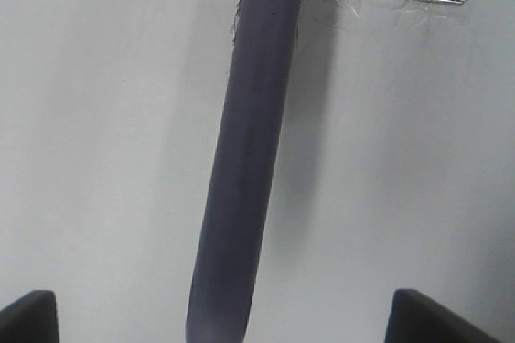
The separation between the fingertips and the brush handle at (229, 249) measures 8 centimetres.
